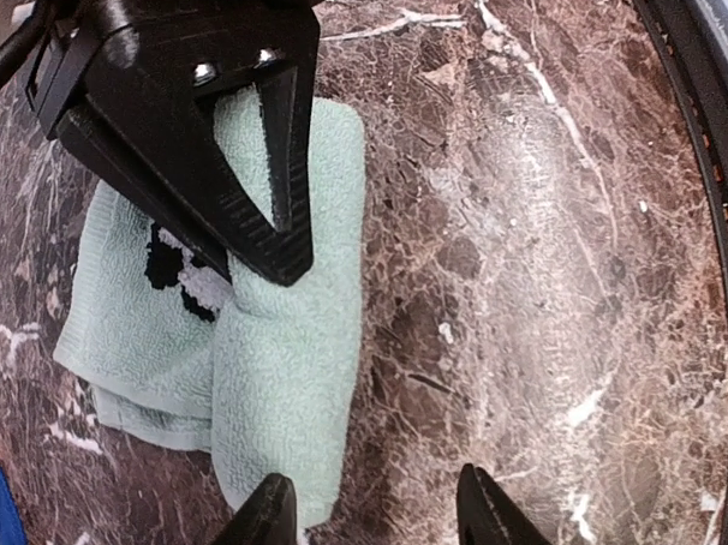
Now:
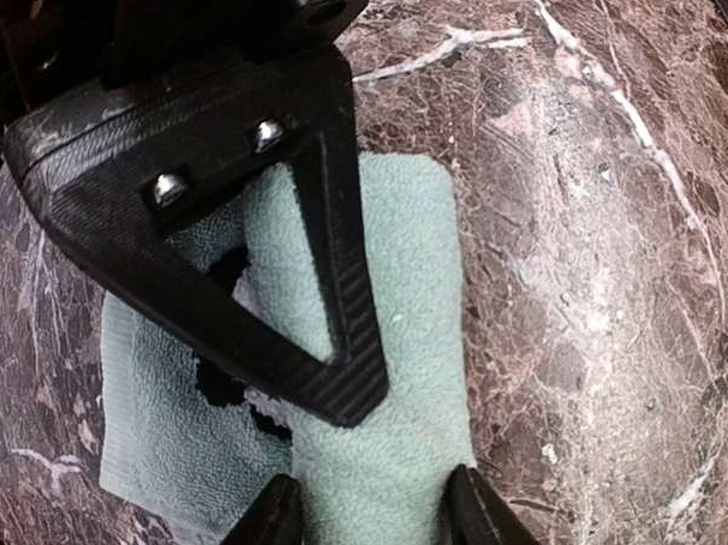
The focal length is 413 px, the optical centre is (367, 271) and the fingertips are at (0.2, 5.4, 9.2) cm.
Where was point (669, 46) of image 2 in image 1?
[585, 37]
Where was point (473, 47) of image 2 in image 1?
[420, 24]
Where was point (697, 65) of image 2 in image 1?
[608, 53]
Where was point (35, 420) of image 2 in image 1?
[8, 293]
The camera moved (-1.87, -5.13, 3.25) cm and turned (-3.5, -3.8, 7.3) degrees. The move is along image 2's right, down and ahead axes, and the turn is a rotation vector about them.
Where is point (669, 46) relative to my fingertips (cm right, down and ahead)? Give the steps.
In image 1: (585, 37)
Lens distortion: too large to triangulate
Estimated depth: about 12.0 cm
Right of the camera: about 12.5 cm
Down from the camera: about -9.3 cm
From the fingertips = (right, down, depth) - fingertips = (12.5, -9.3, 12.0) - (0.2, 5.4, 9.2) = (12.3, -14.7, 2.8) cm
Would the fingertips close on that exact spot? no
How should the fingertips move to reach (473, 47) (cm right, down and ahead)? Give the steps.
In image 1: (420, 24)
Lens distortion: too large to triangulate
Estimated depth: about 13.4 cm
Right of the camera: about 4.0 cm
Down from the camera: about -8.3 cm
From the fingertips = (right, down, depth) - fingertips = (4.0, -8.3, 13.4) - (0.2, 5.4, 9.2) = (3.8, -13.7, 4.2) cm
Would the fingertips close on that exact spot? no
